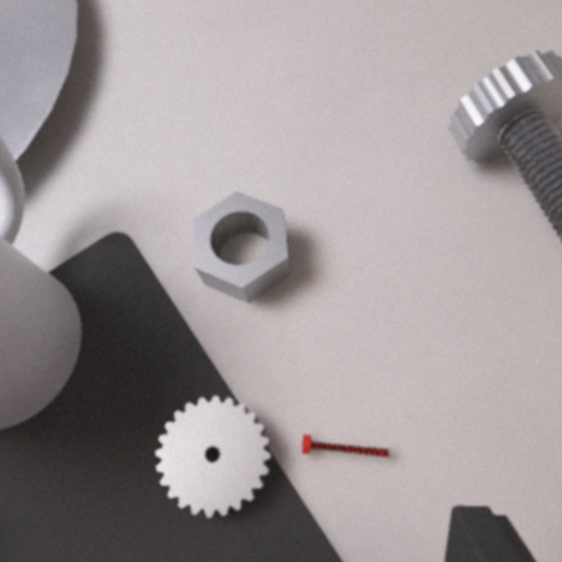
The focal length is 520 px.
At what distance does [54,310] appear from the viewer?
0.668 ft

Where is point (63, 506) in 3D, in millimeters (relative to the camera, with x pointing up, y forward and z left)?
(-89, 199, 86)

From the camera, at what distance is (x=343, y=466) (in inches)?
7.82

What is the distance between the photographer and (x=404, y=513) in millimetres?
191

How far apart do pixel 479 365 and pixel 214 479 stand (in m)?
0.113

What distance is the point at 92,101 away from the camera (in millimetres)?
275

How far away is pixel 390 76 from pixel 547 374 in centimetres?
15.8

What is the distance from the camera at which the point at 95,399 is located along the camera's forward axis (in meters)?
0.214

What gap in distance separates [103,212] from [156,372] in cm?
8.5

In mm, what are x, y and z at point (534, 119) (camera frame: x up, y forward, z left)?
(63, 211, -99)

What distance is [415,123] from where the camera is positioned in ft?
0.831

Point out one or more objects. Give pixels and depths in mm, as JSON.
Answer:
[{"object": "nut", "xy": [232, 224], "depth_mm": 229}, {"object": "gear", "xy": [197, 448], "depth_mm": 192}, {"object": "bolt", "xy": [341, 448], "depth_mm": 196}]

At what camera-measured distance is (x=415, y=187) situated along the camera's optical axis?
241 millimetres

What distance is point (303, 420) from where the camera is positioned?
20.6 cm
